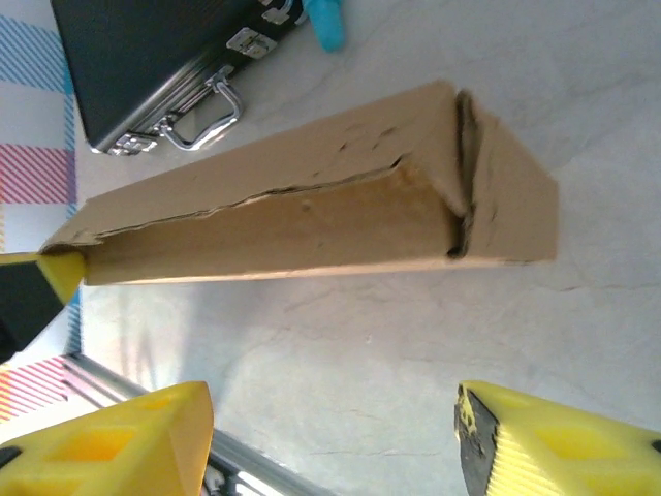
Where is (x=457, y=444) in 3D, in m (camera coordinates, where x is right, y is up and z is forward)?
(0.102, -0.152, 0.314)

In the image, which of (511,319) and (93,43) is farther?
(93,43)

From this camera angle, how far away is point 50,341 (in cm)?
68.0

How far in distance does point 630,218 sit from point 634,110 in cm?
6.3

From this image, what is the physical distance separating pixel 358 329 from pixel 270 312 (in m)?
0.103

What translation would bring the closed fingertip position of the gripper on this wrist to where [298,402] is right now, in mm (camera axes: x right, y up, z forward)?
(-28, -117, 309)

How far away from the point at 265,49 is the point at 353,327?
258mm

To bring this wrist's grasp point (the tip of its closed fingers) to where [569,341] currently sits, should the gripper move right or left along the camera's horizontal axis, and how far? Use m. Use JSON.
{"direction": "right", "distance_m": 0.159}

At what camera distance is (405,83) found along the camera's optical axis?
31.2 cm

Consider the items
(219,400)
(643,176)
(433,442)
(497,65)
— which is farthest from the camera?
(219,400)

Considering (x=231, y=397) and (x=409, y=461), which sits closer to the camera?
(x=409, y=461)

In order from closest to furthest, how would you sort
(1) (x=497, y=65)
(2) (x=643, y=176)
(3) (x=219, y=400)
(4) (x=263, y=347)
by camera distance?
(2) (x=643, y=176), (1) (x=497, y=65), (4) (x=263, y=347), (3) (x=219, y=400)

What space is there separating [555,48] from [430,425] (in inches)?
11.24

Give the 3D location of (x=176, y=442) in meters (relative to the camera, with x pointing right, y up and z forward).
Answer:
(-0.028, -0.036, 0.075)

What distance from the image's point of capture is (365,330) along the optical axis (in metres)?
0.352

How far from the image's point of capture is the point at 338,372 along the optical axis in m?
0.372

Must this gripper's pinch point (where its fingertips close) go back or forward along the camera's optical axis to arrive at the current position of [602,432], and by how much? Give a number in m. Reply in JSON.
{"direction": "back", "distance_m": 0.026}

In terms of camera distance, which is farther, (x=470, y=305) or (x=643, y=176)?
(x=470, y=305)

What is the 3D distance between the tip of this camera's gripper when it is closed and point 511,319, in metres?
0.231

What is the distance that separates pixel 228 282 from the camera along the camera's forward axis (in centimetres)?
44.3

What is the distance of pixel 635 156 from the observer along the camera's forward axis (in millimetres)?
237

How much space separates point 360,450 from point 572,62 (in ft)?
1.121

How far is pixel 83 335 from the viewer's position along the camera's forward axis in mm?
647

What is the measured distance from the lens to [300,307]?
39.0cm

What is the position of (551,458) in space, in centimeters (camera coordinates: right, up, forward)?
(3.4, -3.1, 6.0)

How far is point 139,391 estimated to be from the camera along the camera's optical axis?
1.858 ft

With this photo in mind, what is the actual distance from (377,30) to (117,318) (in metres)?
0.510
